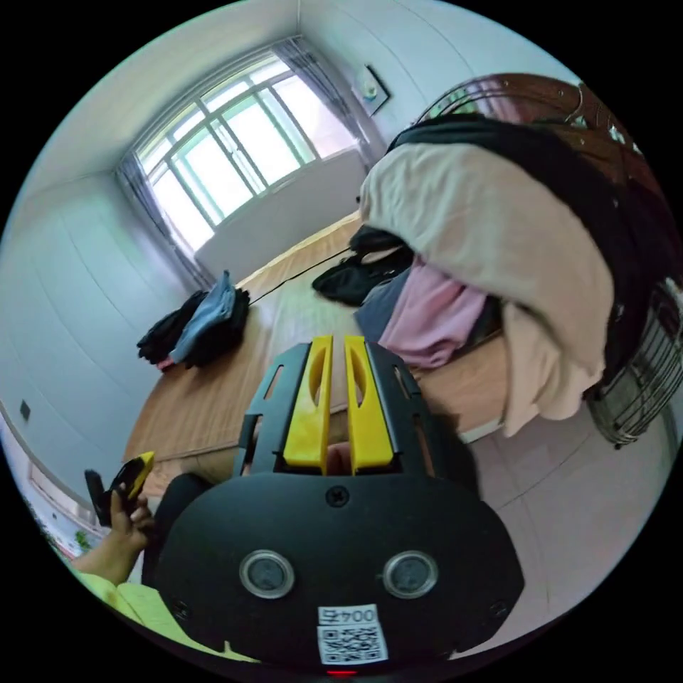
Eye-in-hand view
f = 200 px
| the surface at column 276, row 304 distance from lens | 69.9 cm. |
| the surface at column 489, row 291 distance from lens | 20.3 cm. |
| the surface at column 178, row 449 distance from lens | 38.9 cm. |
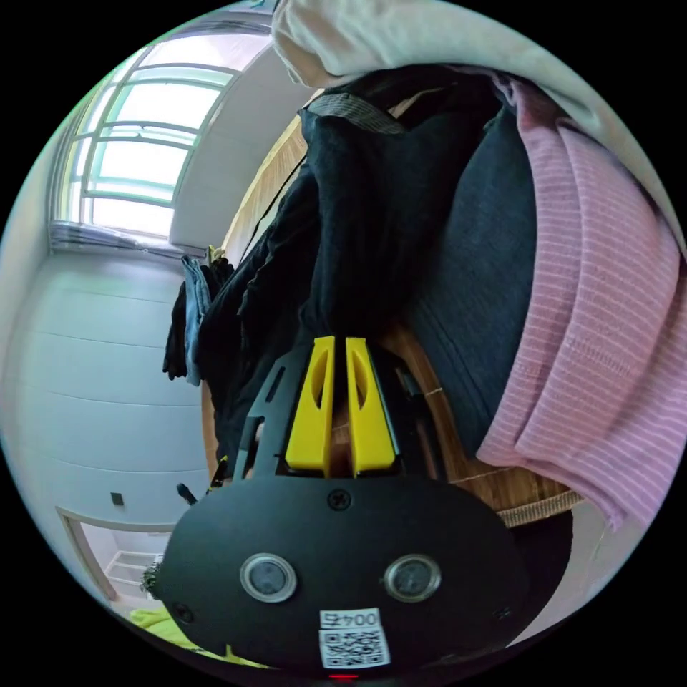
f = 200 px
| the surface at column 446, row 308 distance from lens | 11.2 cm. |
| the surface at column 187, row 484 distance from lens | 103.0 cm. |
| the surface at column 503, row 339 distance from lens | 8.0 cm. |
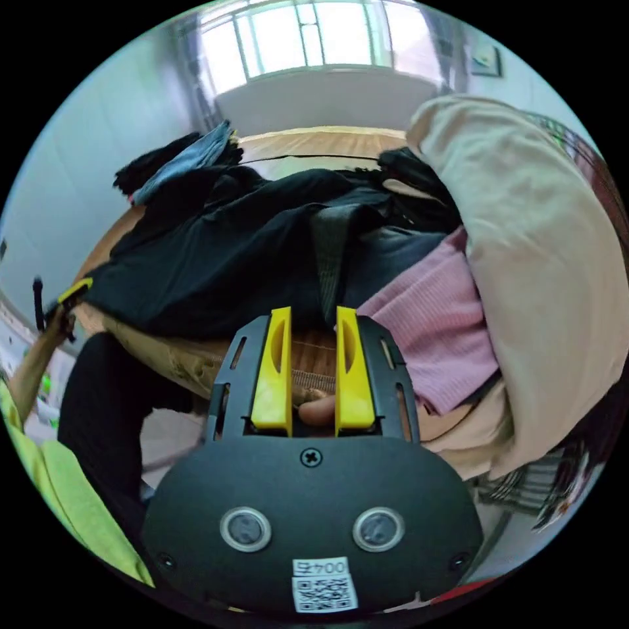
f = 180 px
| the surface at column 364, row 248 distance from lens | 23.7 cm. |
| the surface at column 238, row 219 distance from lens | 27.0 cm. |
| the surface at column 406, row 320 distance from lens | 16.8 cm. |
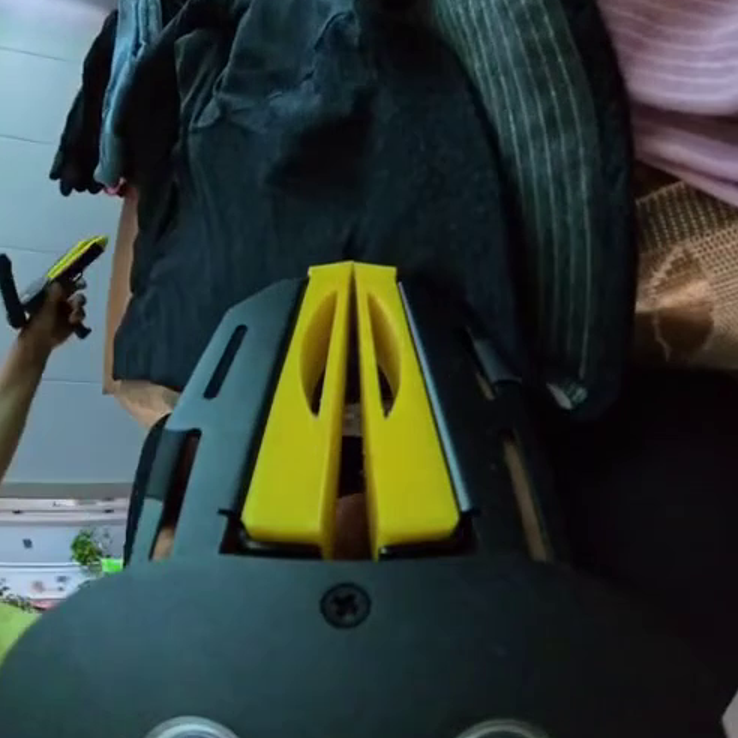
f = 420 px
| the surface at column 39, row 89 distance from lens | 127.6 cm. |
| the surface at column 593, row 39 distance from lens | 7.5 cm. |
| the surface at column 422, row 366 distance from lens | 8.9 cm. |
